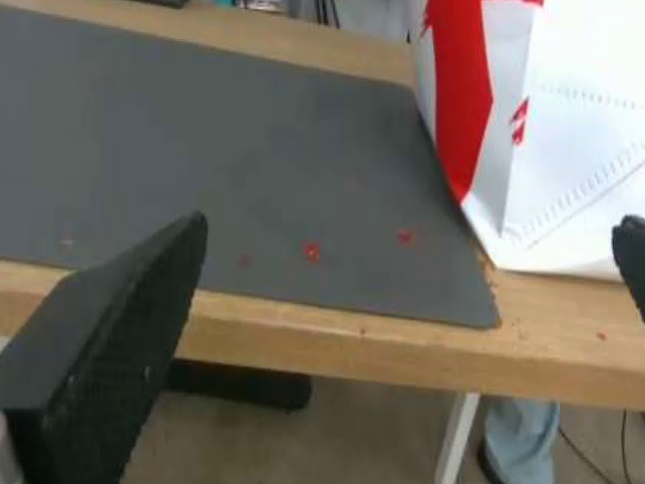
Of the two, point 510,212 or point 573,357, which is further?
point 510,212

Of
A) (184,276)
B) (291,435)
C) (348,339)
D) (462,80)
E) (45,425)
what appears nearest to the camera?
(45,425)

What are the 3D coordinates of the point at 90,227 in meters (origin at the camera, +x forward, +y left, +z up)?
(0.285, 0.128, 0.006)

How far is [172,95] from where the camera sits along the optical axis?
0.461 metres

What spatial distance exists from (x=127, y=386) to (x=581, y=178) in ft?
0.926

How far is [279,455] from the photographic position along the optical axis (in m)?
1.256

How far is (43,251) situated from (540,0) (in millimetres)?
287

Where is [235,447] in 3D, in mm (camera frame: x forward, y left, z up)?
(1252, 214, -384)

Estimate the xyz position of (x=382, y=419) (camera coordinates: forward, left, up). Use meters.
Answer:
(1.394, -0.175, -0.379)

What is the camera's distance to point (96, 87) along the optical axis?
0.448 metres

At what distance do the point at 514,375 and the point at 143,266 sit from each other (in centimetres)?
21.2

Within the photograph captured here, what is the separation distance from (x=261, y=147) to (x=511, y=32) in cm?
20.6

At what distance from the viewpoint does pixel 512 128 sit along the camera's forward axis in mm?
290

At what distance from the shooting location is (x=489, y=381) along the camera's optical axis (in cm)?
25.3

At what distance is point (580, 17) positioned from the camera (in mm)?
265

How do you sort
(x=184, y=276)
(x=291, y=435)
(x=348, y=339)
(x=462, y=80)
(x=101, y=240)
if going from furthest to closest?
(x=291, y=435)
(x=462, y=80)
(x=101, y=240)
(x=348, y=339)
(x=184, y=276)

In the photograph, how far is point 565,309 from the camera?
283mm

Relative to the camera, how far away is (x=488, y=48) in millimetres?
294

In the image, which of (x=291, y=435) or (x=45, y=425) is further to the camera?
(x=291, y=435)

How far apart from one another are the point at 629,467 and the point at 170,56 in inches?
57.46

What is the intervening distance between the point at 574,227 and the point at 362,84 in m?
0.349

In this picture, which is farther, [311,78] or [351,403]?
[351,403]

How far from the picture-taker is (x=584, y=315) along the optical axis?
11.07 inches
